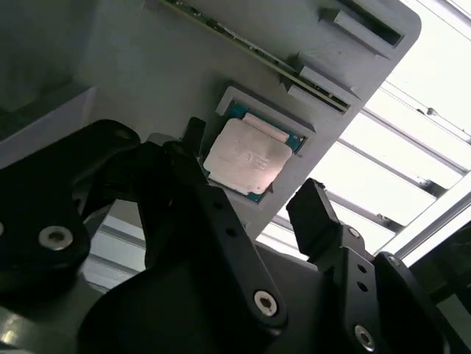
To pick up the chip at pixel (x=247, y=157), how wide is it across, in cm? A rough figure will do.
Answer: 4 cm
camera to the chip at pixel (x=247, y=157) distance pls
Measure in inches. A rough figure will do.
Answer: 7 in
